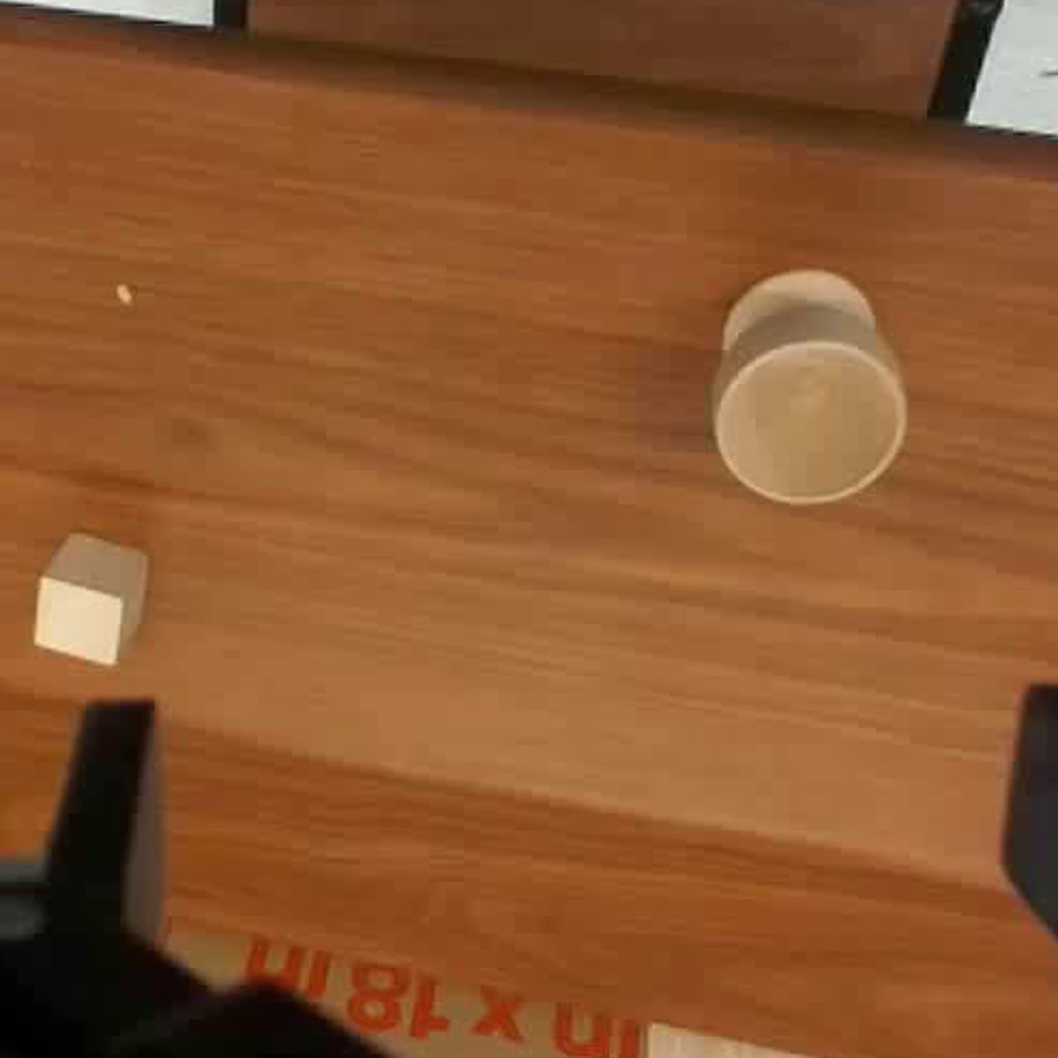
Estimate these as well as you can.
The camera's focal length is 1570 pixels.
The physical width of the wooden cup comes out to 4.7 centimetres.
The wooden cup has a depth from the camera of 40.3 centimetres.
